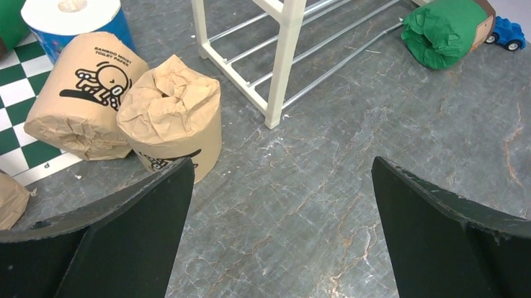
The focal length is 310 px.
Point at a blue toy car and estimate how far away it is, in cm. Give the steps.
Pixel: (507, 37)
Endpoints: (504, 46), (512, 22)
Apparent span = sqrt((512 - 504)**2 + (46 - 22)**2) = 25 px
Actual span ~ 5.2 cm
Distance from the camera = focal length * actual span / apparent span = 310 * 5.2 / 25 = 64.5 cm
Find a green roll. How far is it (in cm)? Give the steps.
Pixel: (439, 35)
Endpoints: (429, 2), (468, 51)
Apparent span = sqrt((468 - 429)**2 + (51 - 2)**2) = 63 px
Actual span ~ 10.6 cm
Distance from the camera = focal length * actual span / apparent span = 310 * 10.6 / 63 = 52.2 cm
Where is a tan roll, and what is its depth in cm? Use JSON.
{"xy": [168, 117], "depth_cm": 29.9}
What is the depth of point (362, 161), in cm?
45.1
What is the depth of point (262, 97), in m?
0.49
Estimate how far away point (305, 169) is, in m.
0.43
